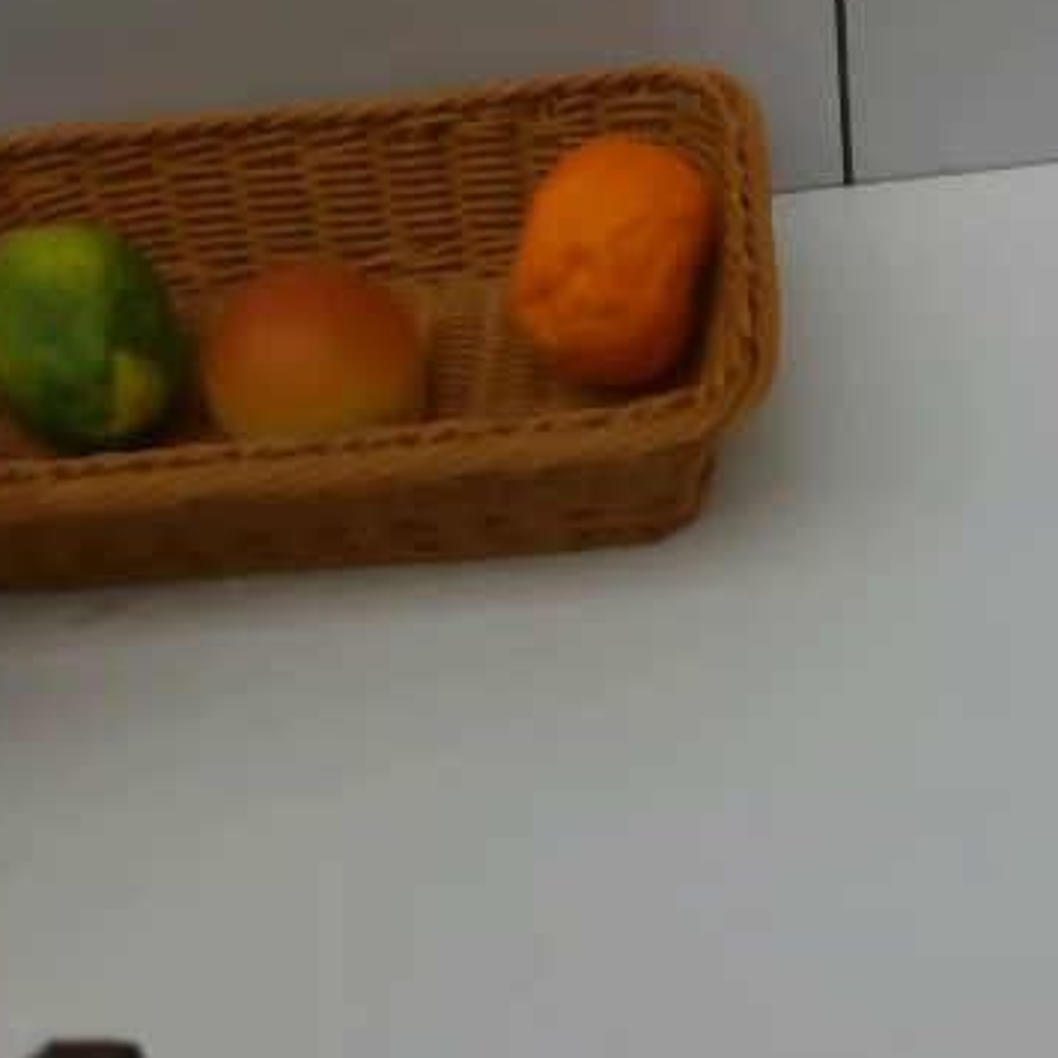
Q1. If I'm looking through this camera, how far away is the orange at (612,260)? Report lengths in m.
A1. 0.528

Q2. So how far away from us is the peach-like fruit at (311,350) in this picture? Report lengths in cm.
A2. 53.5

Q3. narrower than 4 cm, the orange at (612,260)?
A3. no

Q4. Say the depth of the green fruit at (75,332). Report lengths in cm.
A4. 53.4

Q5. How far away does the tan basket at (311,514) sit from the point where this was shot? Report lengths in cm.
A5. 51.8

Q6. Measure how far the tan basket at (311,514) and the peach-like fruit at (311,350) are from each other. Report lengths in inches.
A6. 2.1

